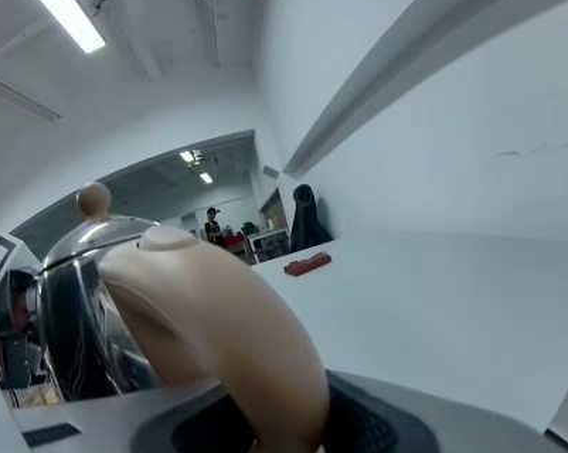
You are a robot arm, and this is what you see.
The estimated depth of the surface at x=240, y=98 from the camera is 105 inches.
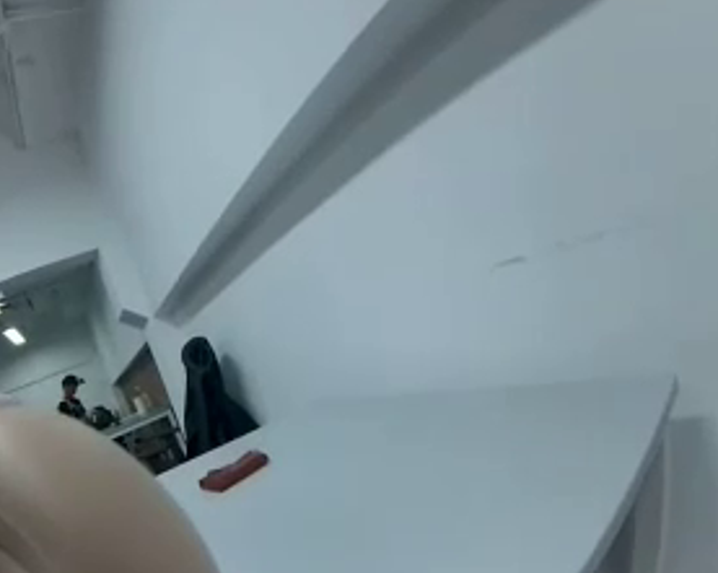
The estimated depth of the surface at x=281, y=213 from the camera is 56 inches.
